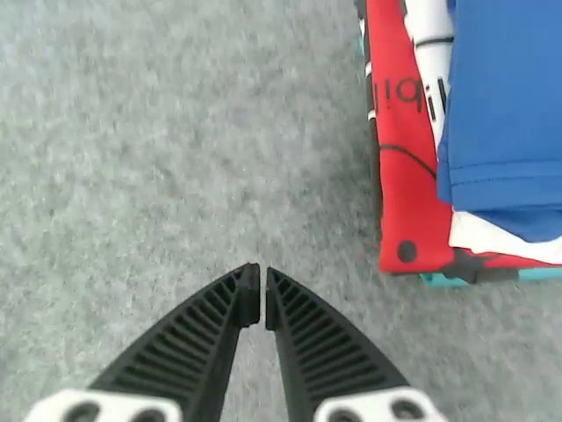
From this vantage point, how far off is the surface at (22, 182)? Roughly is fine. From the viewpoint of this photo, the surface at (22, 182) is 10 in away.
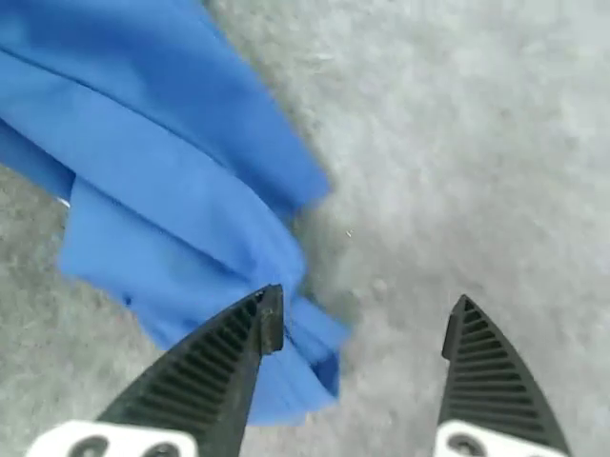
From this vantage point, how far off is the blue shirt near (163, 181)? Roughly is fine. From the viewpoint of this photo, the blue shirt near (163, 181) is 7 in away.
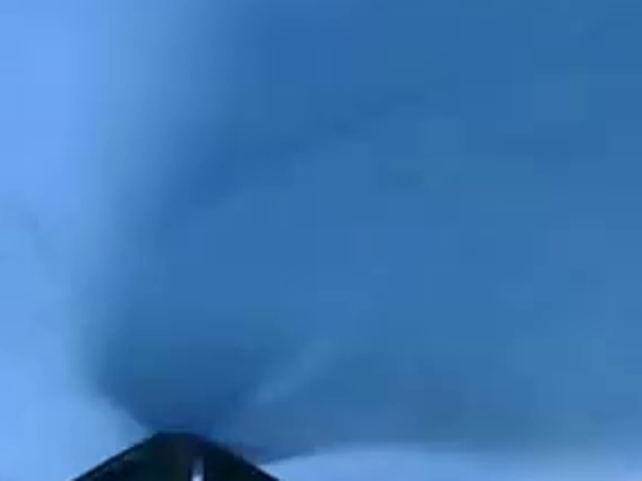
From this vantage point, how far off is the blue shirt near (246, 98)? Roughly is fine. From the viewpoint of this photo, the blue shirt near (246, 98) is 5 in away.
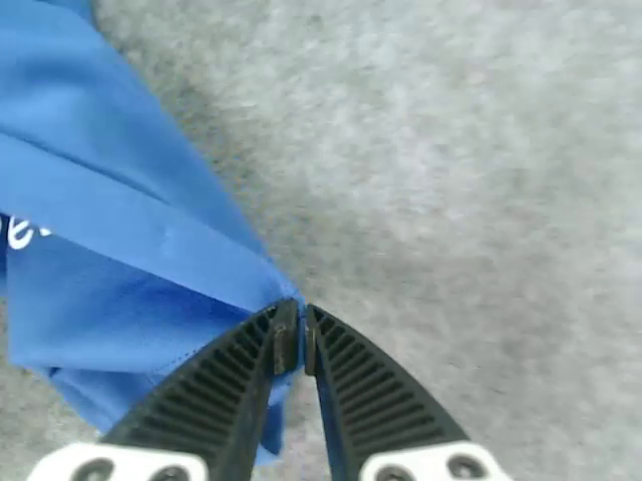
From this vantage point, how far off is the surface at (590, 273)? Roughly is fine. From the viewpoint of this photo, the surface at (590, 273) is 9 in away.
